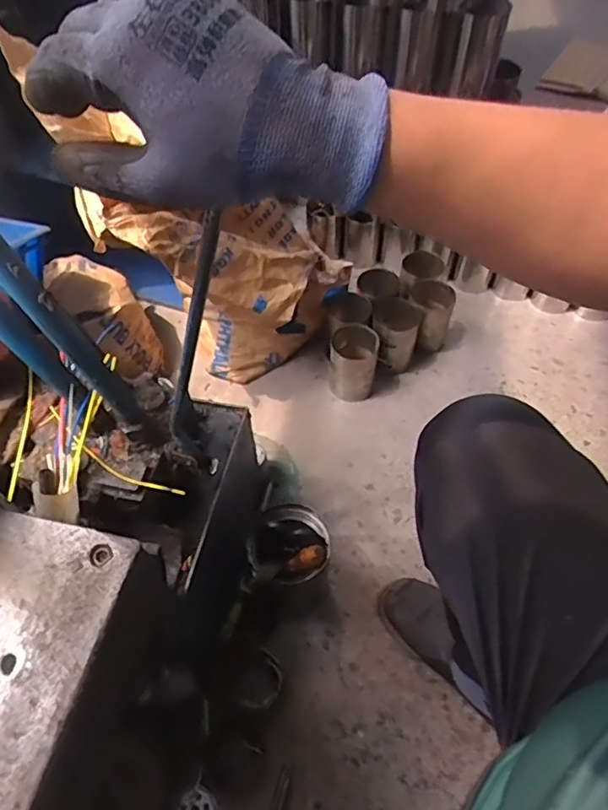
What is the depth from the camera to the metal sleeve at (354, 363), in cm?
110.8
